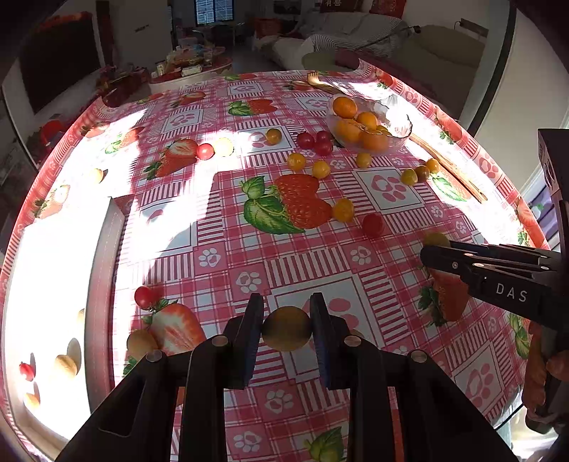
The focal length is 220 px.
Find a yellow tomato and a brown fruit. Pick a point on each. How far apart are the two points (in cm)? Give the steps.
Yellow tomato: pixel (342, 210), depth ≈ 19.1 cm
Brown fruit: pixel (287, 329), depth ≈ 10.2 cm
Offset in the image plane ≈ 8.7 cm
Depth offset = 19.1 − 10.2 = 8.9 cm
Total distance = √(offset in the image plane² + depth offset²) = √(8.7² + 8.9²) = 12.4 cm
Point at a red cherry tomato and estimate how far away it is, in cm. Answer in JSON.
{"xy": [145, 297], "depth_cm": 14.0}
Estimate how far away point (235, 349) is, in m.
0.069
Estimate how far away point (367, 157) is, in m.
0.237
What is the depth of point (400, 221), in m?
0.208
